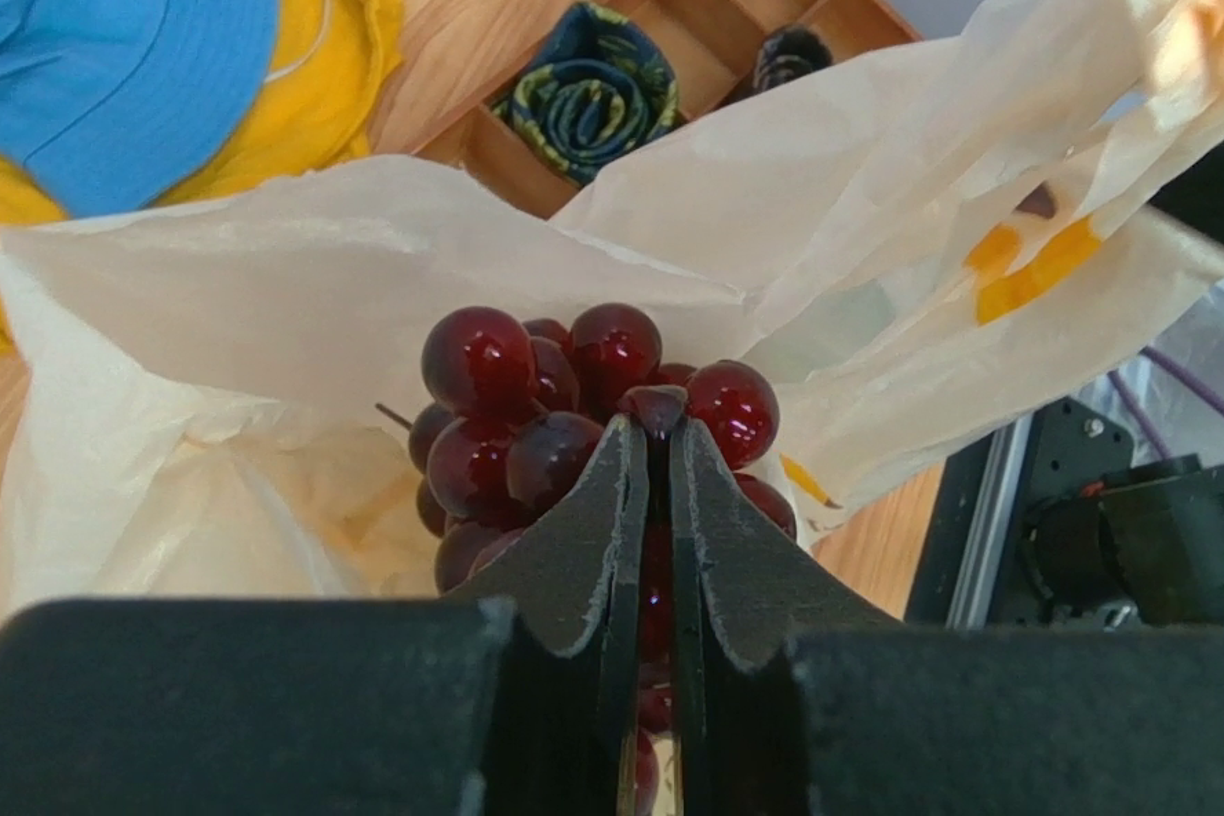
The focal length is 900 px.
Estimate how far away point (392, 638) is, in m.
0.032
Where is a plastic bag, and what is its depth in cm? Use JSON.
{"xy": [888, 235], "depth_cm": 14.6}
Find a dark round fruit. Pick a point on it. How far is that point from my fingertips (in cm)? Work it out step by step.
Where the fingertips would meet: at (660, 442), depth ≈ 14.9 cm
Dark round fruit: at (735, 404), depth ≈ 14.8 cm
Ahead = object depth - fingertip depth = 14.8 - 14.9 = -0.1 cm
Right of the fingertips ≈ 1.2 cm
Down from the fingertips ≈ -0.6 cm
Total distance = √(ahead² + right² + down²) = √((-0.1)² + 1.2² + (-0.6)²) = 1.3 cm
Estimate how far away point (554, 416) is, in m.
0.150
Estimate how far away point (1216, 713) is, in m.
0.030
